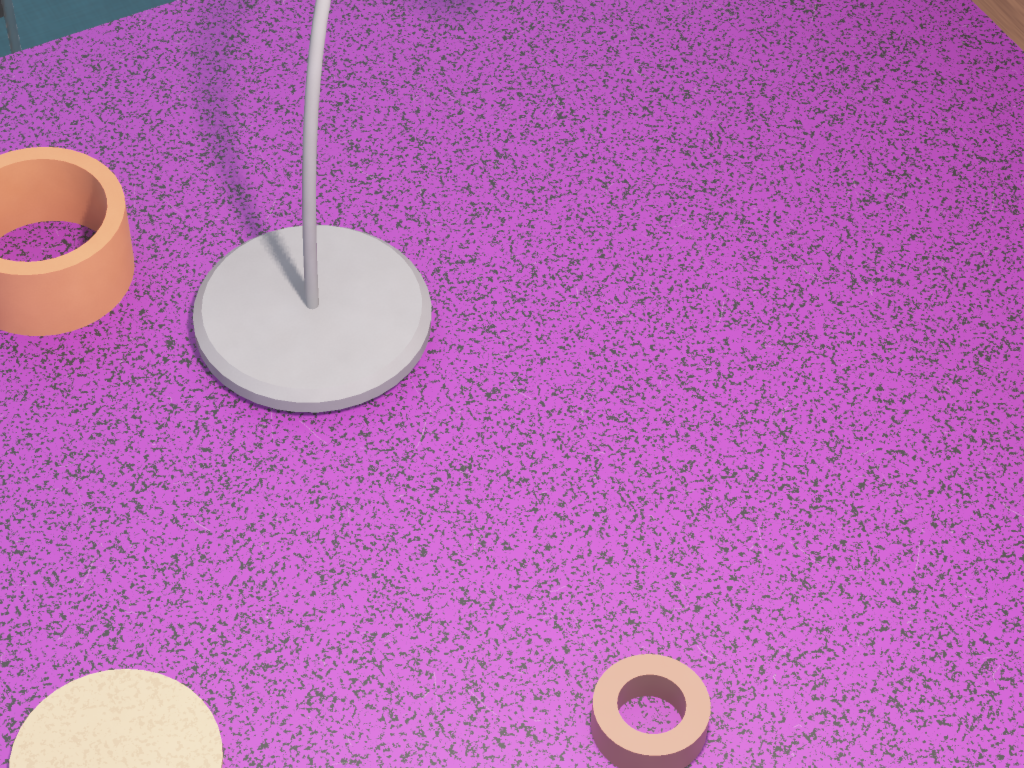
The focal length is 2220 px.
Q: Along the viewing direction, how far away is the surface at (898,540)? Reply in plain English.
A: The picture puts the surface at (898,540) at a depth of 111.2 centimeters.
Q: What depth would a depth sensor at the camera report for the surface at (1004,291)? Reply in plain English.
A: Along the camera's viewing axis, the surface at (1004,291) is 122.3 centimeters out.
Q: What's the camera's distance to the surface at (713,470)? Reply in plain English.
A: The surface at (713,470) appears at a camera distance of 113.8 centimeters.
